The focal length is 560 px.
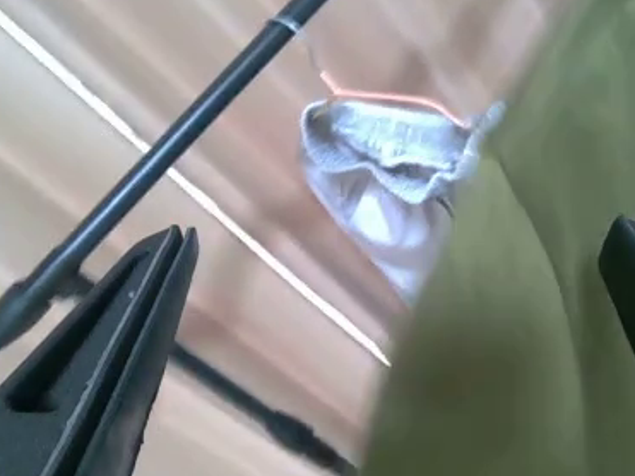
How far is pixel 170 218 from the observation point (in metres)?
0.674

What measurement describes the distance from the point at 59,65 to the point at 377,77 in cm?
37.9

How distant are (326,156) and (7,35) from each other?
0.346m

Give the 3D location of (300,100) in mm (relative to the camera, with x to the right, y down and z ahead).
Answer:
(-20, -174, 710)

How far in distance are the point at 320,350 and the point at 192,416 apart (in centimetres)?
19.8

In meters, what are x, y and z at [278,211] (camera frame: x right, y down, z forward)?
(-0.049, -0.035, 0.724)

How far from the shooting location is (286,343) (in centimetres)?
77.8

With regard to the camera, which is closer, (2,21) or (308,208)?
(2,21)

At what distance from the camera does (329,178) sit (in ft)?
1.626

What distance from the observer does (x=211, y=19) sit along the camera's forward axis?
0.645 meters

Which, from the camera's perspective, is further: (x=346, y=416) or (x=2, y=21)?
(x=346, y=416)

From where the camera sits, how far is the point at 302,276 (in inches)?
29.89

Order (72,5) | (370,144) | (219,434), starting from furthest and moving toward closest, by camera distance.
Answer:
(219,434) > (72,5) > (370,144)

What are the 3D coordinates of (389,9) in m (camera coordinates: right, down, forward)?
(0.095, -0.297, 0.728)

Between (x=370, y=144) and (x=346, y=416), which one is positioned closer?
(x=370, y=144)

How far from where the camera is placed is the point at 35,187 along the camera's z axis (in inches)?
24.21

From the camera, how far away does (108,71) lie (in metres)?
0.622

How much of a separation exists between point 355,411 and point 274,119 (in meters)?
0.466

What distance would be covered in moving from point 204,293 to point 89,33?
32.0cm

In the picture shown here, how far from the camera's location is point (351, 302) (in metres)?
0.803

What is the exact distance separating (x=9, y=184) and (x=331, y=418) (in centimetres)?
53.9

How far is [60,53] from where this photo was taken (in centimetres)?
59.7

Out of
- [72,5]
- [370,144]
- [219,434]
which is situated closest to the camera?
[370,144]
